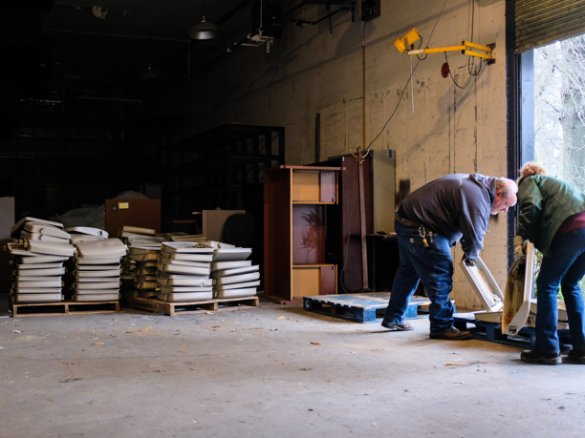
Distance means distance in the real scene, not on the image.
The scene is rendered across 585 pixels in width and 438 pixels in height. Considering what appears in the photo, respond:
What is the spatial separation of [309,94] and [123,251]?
501 cm

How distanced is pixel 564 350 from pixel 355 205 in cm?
398

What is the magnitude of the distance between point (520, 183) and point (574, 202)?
0.43m

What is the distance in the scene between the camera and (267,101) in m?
13.2

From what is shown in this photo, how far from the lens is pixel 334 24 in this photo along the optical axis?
1049 centimetres

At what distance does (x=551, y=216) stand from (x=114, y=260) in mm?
5053

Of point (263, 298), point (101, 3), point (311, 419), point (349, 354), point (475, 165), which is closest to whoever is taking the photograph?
point (311, 419)

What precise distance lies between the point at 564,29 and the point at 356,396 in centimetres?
453

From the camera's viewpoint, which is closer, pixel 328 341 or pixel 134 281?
pixel 328 341

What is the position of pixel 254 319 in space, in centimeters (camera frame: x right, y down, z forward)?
(-40, 107, 702)

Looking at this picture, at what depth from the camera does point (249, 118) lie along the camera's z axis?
46.3 ft

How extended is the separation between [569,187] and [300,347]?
243 centimetres

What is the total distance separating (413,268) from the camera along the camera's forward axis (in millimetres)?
5905

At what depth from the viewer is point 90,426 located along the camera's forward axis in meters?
3.32

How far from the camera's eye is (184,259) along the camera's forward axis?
747cm

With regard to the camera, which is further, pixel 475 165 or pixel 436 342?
pixel 475 165

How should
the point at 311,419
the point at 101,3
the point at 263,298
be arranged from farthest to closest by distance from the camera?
1. the point at 101,3
2. the point at 263,298
3. the point at 311,419

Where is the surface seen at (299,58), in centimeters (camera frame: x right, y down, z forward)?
(13, -289, 1178)

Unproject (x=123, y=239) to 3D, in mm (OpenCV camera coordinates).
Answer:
(-2363, 281, 9270)

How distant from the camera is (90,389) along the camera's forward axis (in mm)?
4063

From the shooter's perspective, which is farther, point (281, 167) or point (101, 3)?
point (101, 3)

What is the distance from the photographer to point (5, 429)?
3295 mm

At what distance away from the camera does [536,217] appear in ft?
15.3
